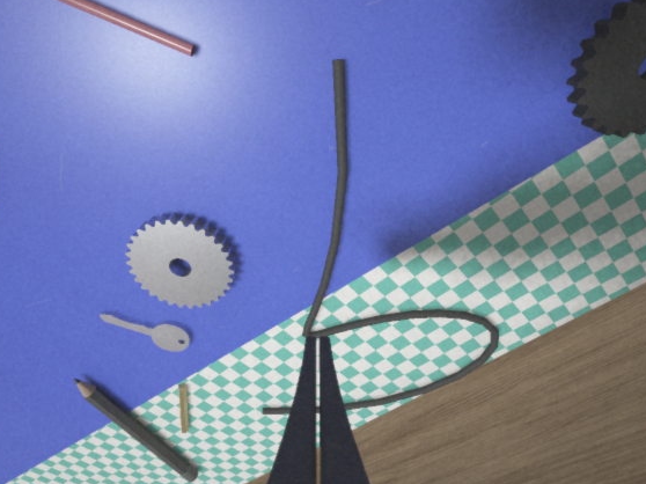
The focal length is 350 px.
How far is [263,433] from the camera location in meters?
0.278

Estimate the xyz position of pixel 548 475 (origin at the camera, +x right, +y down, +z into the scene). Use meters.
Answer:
(1.320, 1.367, 2.075)

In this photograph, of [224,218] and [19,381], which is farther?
[19,381]

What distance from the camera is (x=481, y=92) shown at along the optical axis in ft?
0.490

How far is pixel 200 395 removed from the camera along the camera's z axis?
254 millimetres

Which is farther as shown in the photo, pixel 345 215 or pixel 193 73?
pixel 345 215

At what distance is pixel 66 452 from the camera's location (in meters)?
0.295

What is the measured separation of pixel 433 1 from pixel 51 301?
0.252 meters

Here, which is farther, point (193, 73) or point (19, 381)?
point (19, 381)

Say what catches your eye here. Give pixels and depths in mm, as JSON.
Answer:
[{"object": "gear", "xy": [185, 244], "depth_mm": 178}, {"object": "pencil", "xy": [137, 430], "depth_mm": 264}, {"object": "key", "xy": [159, 332], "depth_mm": 217}]

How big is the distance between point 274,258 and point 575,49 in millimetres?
160

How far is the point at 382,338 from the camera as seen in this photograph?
0.223 meters

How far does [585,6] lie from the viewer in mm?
134

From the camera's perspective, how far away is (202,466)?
0.997ft

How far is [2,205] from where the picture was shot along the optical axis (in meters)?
0.178

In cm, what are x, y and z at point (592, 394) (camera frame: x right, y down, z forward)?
(128.5, 72.6, 169.6)

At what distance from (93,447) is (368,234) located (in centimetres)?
29.8

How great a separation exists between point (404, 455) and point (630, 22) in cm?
228.7
